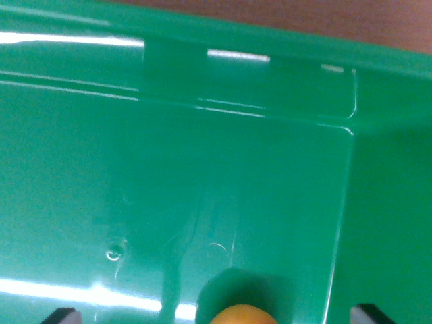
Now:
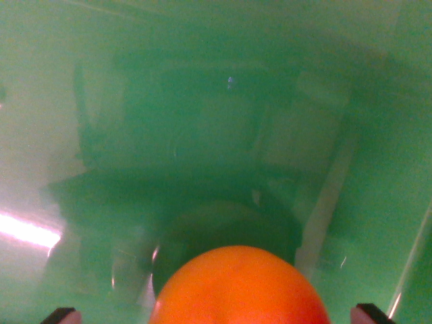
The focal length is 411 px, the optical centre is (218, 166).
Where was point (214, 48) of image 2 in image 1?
[212, 212]
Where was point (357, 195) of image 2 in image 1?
[295, 267]
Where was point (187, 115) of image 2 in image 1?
[204, 244]
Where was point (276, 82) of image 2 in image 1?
[244, 221]
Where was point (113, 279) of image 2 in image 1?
out of view
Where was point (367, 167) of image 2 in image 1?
[297, 252]
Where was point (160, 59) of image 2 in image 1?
[188, 222]
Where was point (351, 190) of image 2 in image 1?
[291, 265]
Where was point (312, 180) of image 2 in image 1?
[271, 264]
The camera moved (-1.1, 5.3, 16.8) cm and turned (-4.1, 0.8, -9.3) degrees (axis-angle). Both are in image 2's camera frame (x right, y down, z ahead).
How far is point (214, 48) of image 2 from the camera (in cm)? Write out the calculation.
In image 1: (212, 212)
Lens distortion: small
Without the rotation = (212, 212) rotated by (4.1, -0.8, 9.3) degrees = (201, 181)
Disparity in y = 181 - 48 = 133 px
Pixels from centre = 181 - 166 = 15 px
Depth = (focal length * move down - pixels from centre * move ahead) / disparity = (411 * 5.3 - 15 * 16.8) / 133 = (2178.3 - 252) / 133 = 1926.3 / 133 = 14.5 cm
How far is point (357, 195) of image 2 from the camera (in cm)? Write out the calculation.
In image 1: (295, 267)
Lens distortion: small
Without the rotation = (295, 267) rotated by (4.1, -0.8, 9.3) degrees = (273, 247)
Disparity in x = 273 - 357 = -84 px
Pixels from centre = 273 - 218 = 55 px
Depth = (focal length * move right - pixels from centre * move ahead) / disparity = (411 * (-1.1) - 55 * 16.8) / (-84) = (-452.1 - 924) / (-84) = -1376.1 / (-84) = 16.4 cm
